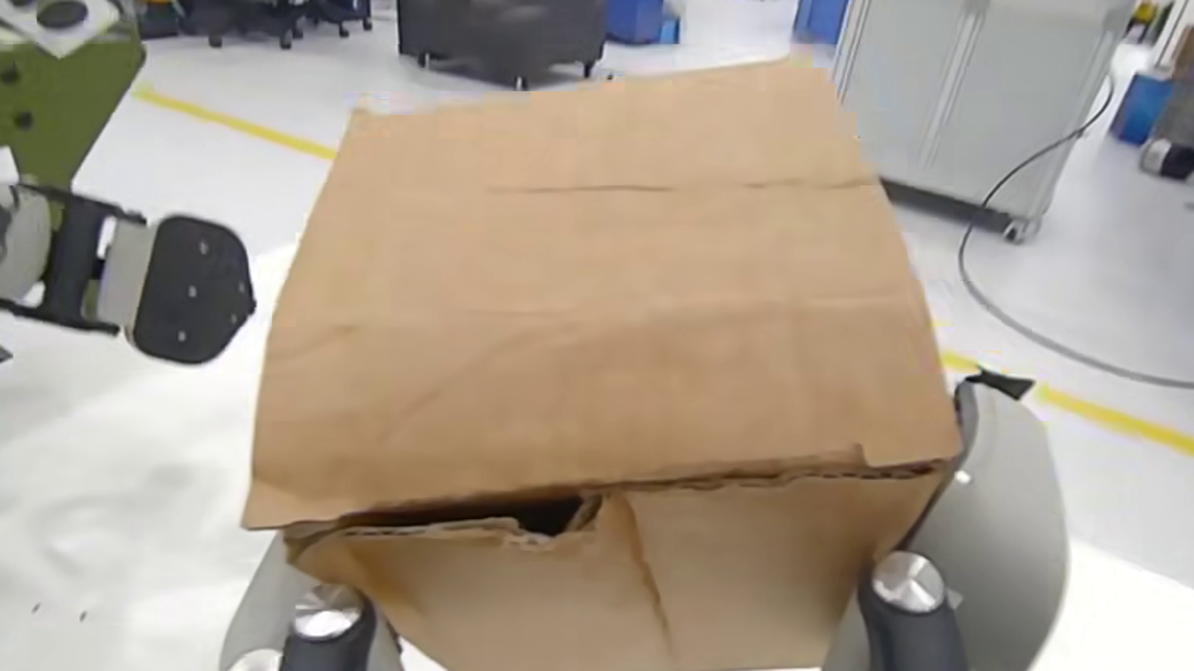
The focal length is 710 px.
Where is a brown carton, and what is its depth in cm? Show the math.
Pixel: (603, 387)
Edges: (256, 427), (935, 347)
Span in pixels = √((935 - 256)² + (427 - 347)²) = 684 px
Physical span ≈ 8.1 cm
Distance = focal length · physical span / span in pixels = 710 · 8.1 / 684 = 8.4 cm
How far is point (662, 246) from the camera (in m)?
0.09
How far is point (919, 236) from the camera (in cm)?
272.2
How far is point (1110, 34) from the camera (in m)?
2.38
